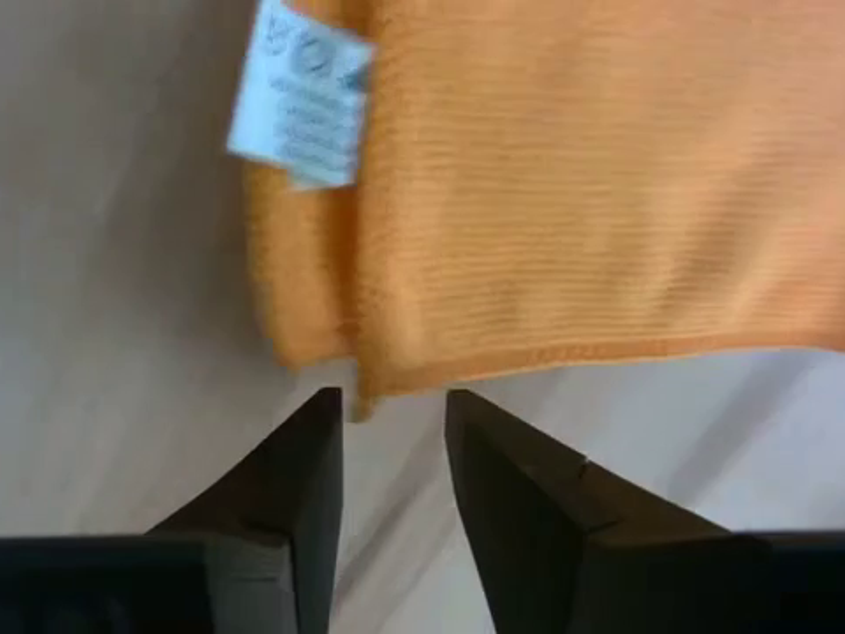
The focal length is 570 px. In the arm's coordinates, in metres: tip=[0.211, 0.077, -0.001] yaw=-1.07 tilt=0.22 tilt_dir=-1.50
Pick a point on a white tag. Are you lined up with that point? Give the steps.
White tag: pixel (307, 95)
Going straight down, the gripper lands at: (394, 380)
Gap right in the picture ≈ -0.018 m
Gap up in the picture ≈ 0.057 m
Picture right, in the arm's axes = (cos(yaw), sin(yaw)) = (cos(-1.07), sin(-1.07)) = (0.480, -0.877)
Picture up, in the arm's axes = (-sin(yaw), cos(yaw)) = (0.877, 0.480)
Move = gap right * picture right + gap up * picture up = -0.018 * (0.480, -0.877) + 0.057 * (0.877, 0.480) = (0.041, 0.043) m
Goal = tip + move = (0.211, 0.077) + (0.041, 0.043) = (0.252, 0.120) m
Length of the move = sqrt(0.041^2 + 0.043^2) = 0.059 m
Lined up (within 0.02 m)? 0.059 >= 0.02, so no
